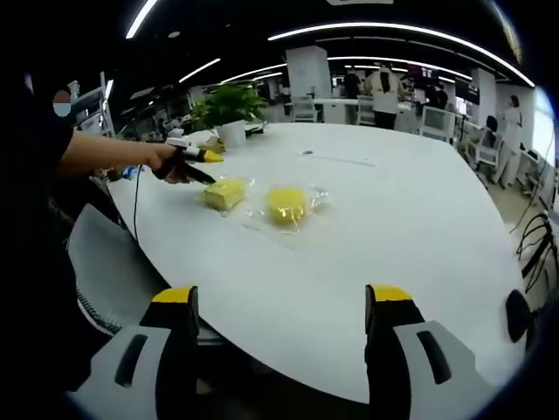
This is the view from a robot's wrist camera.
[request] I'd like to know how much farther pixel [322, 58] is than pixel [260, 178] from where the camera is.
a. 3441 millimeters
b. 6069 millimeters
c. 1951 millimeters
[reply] a.
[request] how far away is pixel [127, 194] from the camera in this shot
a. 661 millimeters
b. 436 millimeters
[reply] a.
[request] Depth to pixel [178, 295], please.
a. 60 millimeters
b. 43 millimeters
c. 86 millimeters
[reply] c.
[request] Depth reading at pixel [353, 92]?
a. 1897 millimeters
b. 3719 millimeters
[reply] b.
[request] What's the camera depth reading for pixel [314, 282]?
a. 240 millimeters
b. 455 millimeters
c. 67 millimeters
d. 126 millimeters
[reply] a.
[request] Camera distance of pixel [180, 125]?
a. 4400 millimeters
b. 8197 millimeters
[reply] a.
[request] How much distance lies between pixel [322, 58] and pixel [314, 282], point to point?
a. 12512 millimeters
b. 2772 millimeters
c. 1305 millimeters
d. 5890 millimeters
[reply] d.
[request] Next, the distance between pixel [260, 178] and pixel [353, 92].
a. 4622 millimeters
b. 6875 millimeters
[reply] a.
